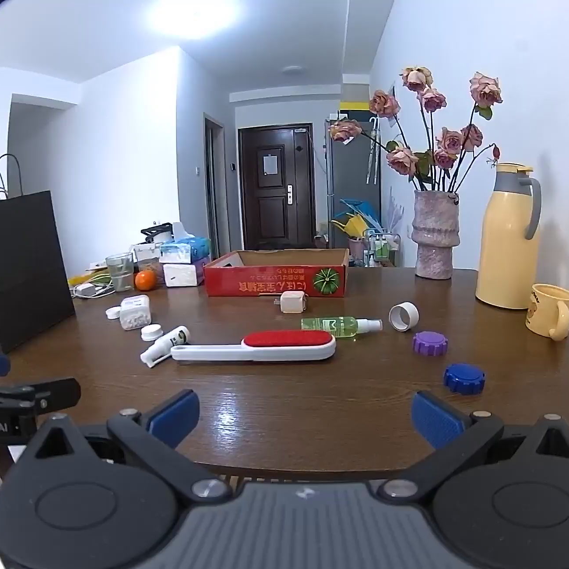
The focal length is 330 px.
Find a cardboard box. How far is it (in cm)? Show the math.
Location: (314, 271)
Edge pixels: (204, 273), (346, 273)
Size in pixels = 346 - 204 = 142 px
Real size: about 32.0 cm
Distance = focal length * real size / size in pixels = 330 * 32.0 / 142 = 74.4 cm
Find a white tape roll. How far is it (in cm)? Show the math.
Location: (404, 314)
Edge pixels: (390, 323), (417, 309)
Size in pixels = sqrt((417 - 390)^2 + (323 - 309)^2) = 30 px
Real size: about 5.1 cm
Distance = focal length * real size / size in pixels = 330 * 5.1 / 30 = 56.1 cm
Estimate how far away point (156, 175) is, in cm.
270.9
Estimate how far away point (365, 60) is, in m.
2.704
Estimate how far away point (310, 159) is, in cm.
456.7
